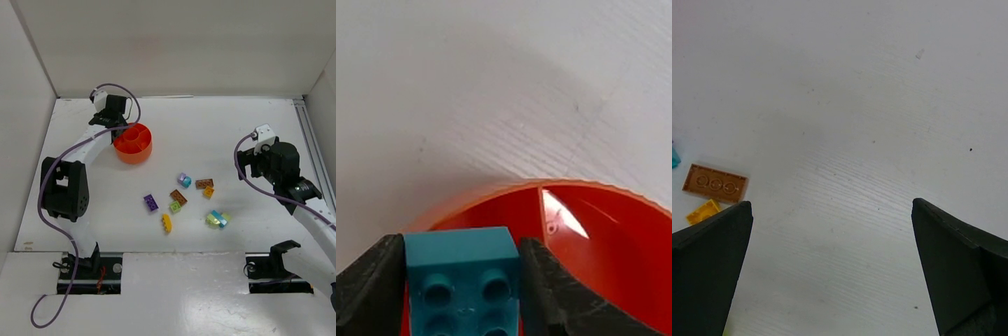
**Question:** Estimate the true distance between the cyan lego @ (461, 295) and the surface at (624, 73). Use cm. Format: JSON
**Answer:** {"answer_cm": 18}

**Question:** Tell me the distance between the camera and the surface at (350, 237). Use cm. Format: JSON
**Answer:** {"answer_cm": 25}

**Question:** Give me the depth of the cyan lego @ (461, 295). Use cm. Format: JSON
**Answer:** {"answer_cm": 14}

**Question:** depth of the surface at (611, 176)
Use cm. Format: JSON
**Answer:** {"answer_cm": 28}

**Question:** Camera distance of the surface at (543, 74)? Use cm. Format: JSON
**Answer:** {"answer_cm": 27}

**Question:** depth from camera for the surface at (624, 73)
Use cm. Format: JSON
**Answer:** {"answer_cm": 28}

